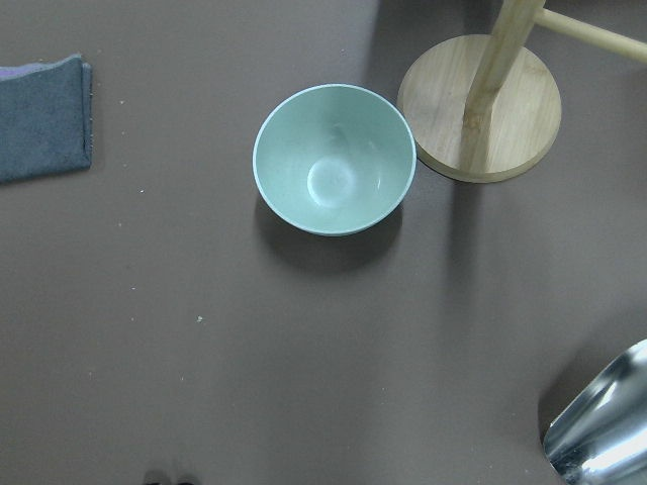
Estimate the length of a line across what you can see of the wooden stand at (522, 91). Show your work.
True size ≈ 12.0 cm
Edge pixels: (472, 36), (557, 128)
Size in the image = sqrt((557 - 472)^2 + (128 - 36)^2) = 125 px
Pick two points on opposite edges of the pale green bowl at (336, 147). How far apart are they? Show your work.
True size ≈ 13.2 cm
Edge pixels: (263, 123), (405, 194)
Size in the image = sqrt((405 - 263)^2 + (194 - 123)^2) = 159 px
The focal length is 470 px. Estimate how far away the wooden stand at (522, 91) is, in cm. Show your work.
Depth = focal length * true size / size in the image = 470 * 12.0 / 125 = 45.1 cm
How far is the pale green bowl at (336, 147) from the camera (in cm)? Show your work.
Depth = focal length * true size / size in the image = 470 * 13.2 / 159 = 39.0 cm
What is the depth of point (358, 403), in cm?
38.5
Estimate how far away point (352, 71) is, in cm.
46.3
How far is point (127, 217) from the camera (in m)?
0.439
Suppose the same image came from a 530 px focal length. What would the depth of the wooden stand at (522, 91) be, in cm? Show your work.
Depth = focal length * true size / size in the image = 530 * 12.0 / 125 = 50.9 cm
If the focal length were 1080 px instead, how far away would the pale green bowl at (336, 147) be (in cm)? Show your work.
Depth = focal length * true size / size in the image = 1080 * 13.2 / 159 = 89.7 cm
